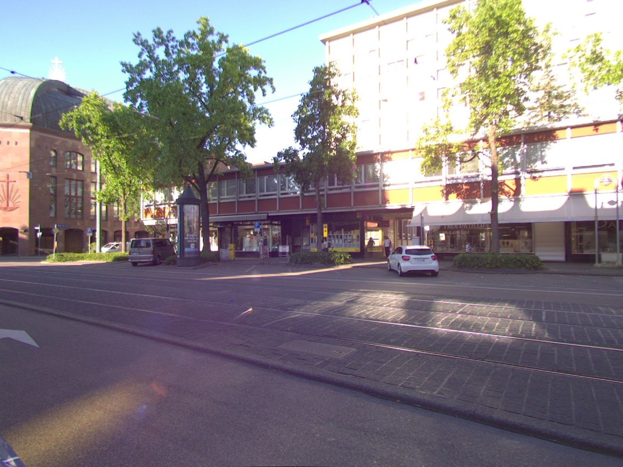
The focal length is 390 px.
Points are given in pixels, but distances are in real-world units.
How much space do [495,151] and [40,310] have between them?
2105 centimetres

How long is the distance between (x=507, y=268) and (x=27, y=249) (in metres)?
52.6

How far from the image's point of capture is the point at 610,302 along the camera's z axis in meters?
9.83

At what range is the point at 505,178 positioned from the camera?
24.8 meters

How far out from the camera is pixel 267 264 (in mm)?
28975

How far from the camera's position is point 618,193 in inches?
779

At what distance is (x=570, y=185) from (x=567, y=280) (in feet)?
30.3

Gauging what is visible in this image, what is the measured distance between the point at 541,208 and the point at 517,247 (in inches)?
168

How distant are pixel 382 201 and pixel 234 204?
13815mm

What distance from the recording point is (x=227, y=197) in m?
35.7

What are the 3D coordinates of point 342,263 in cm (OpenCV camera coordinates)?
(197, 185, 2485)

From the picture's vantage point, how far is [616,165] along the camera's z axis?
1054 inches

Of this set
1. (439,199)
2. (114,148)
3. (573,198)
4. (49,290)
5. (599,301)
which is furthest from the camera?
(114,148)

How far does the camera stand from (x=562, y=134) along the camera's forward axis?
76.5 feet

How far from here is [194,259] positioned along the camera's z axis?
25299 millimetres

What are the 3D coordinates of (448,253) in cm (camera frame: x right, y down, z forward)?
(970, 138, 2825)

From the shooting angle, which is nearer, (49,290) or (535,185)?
(49,290)

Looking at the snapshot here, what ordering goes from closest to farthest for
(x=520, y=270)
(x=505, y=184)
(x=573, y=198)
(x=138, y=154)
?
(x=520, y=270) < (x=573, y=198) < (x=505, y=184) < (x=138, y=154)

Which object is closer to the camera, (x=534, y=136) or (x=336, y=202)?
(x=534, y=136)

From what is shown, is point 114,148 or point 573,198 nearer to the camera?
point 573,198

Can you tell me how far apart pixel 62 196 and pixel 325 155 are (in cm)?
4391

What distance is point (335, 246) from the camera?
32552 mm

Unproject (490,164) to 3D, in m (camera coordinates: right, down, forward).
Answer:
(11.33, -4.24, 25.44)
